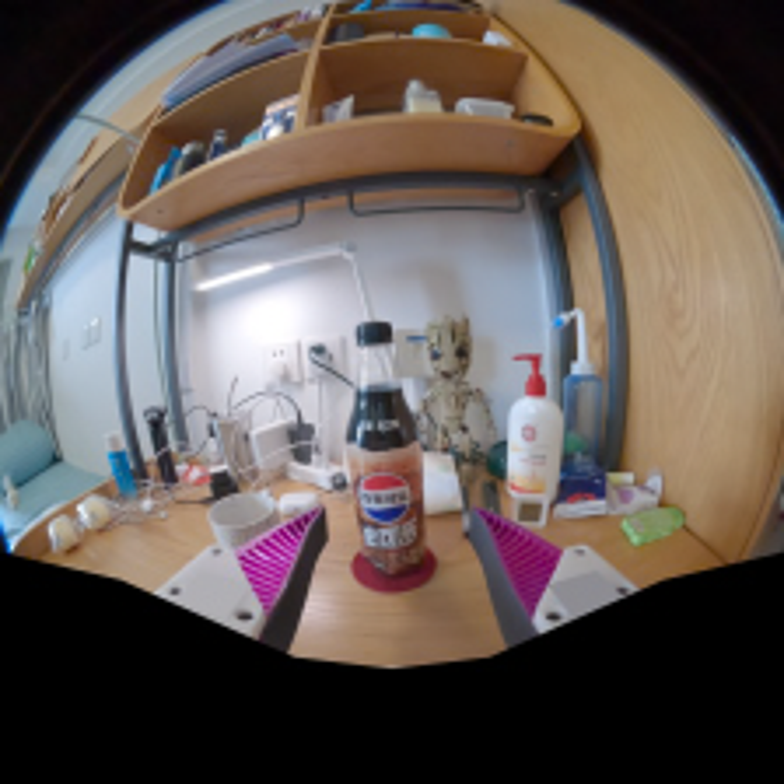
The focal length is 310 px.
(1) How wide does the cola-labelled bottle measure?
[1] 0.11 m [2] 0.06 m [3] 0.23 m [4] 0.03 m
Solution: 2
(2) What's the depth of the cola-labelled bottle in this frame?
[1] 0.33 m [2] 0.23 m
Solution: 2
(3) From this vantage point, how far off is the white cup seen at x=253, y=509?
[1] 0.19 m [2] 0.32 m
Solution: 2
